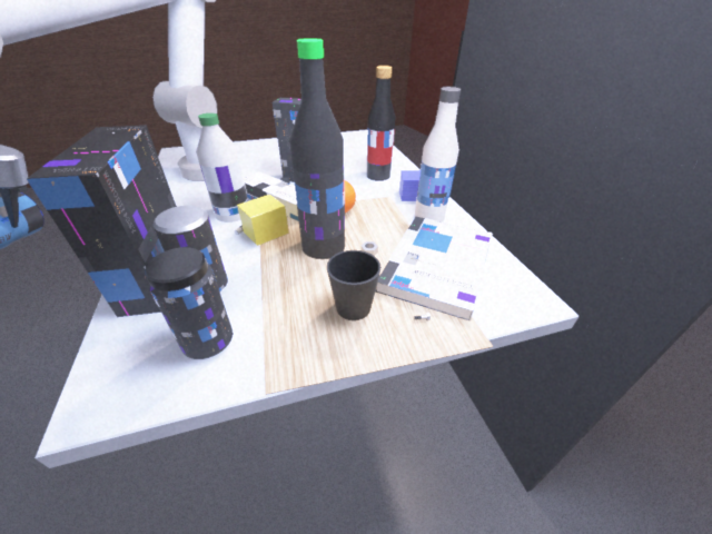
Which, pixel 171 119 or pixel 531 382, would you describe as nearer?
pixel 171 119

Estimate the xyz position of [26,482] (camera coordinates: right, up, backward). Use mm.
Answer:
(-1110, -724, -1127)

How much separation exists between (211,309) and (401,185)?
49.0 centimetres

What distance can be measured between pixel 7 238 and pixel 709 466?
2021 millimetres

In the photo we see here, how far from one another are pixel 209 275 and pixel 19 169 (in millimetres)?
329

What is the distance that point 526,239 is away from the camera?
2.988ft

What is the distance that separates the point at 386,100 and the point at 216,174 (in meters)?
0.38

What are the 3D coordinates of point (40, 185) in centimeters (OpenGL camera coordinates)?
(-31.7, 8.2, -33.6)

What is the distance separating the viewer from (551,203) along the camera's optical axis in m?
0.81

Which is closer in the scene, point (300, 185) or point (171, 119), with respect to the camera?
point (300, 185)

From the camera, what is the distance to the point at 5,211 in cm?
48.1

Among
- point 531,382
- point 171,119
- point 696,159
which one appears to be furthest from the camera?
point 531,382

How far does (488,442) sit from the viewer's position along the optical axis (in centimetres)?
123.7

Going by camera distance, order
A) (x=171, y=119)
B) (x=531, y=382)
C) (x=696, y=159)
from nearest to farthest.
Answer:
(x=696, y=159) < (x=171, y=119) < (x=531, y=382)

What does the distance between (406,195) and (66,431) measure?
63.3 cm

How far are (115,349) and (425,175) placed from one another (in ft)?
1.74

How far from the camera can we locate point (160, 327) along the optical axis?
0.45 meters

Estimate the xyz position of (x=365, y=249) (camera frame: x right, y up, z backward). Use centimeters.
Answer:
(1.6, 2.9, -55.8)

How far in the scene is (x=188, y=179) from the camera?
0.79 metres

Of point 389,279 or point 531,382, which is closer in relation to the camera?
point 389,279

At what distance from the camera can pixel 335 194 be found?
19.46 inches

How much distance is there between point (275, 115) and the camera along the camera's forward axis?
698 mm

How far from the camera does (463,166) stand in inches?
44.56
